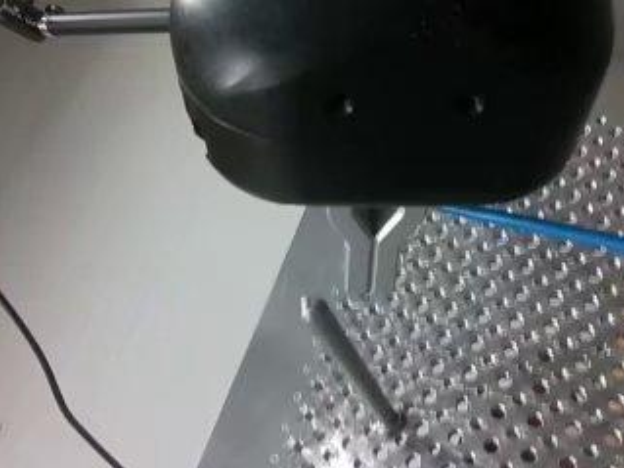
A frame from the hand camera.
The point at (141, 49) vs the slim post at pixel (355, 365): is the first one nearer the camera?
no

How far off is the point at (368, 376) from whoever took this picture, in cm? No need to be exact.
about 29 cm

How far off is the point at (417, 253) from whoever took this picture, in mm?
about 414 mm

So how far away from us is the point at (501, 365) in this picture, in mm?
about 352 mm

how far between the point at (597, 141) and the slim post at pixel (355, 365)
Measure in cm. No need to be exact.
about 27 cm

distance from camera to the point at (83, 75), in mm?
about 2174 mm

